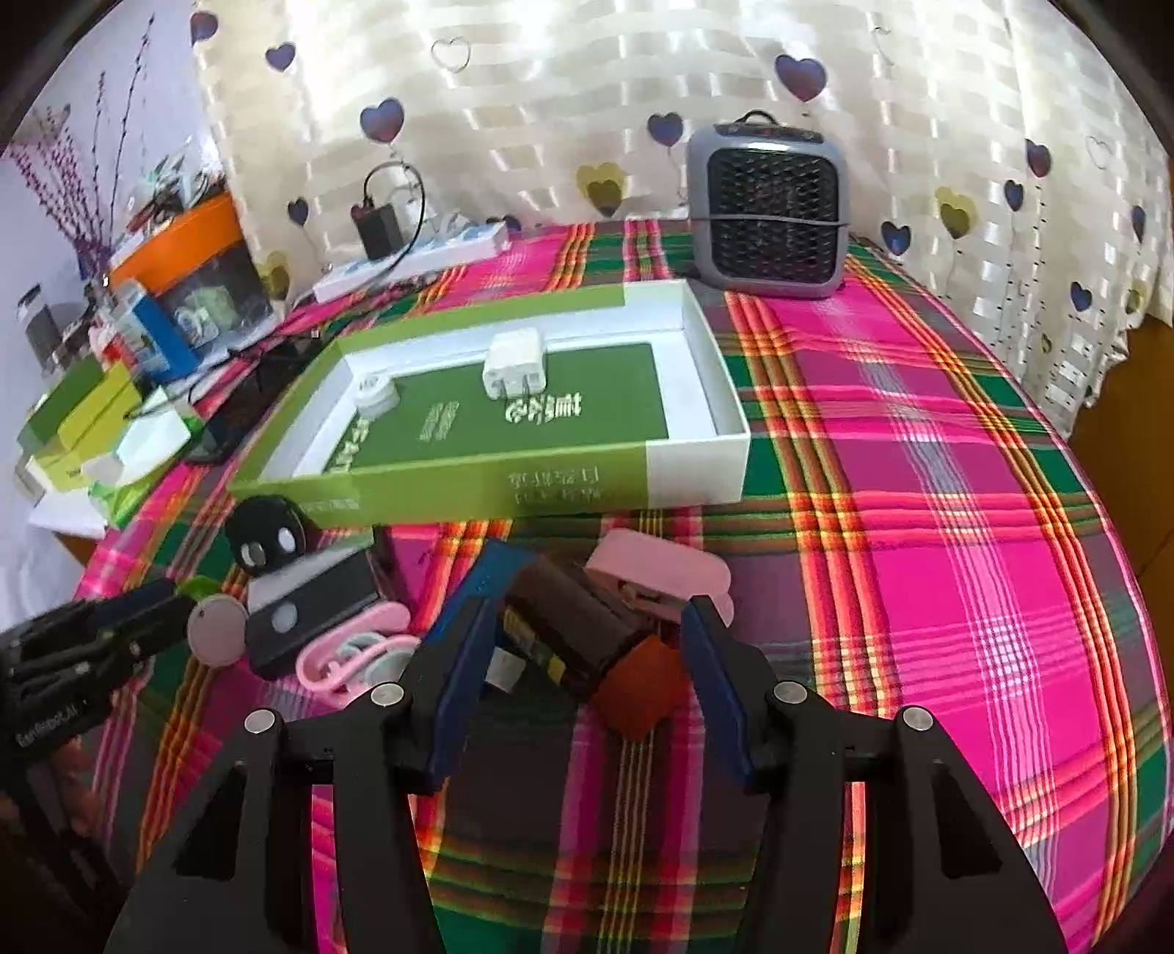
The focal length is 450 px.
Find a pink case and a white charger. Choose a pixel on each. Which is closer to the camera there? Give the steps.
Pink case: at (654, 574), depth ≈ 13.0 cm
White charger: at (515, 362), depth ≈ 22.8 cm
Comparison: 13.0 < 22.8
Closer to the camera: pink case
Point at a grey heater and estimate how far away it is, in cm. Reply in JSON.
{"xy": [768, 190], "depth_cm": 23.3}
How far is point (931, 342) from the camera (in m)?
0.24
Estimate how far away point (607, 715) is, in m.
0.11
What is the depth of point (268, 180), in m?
0.38
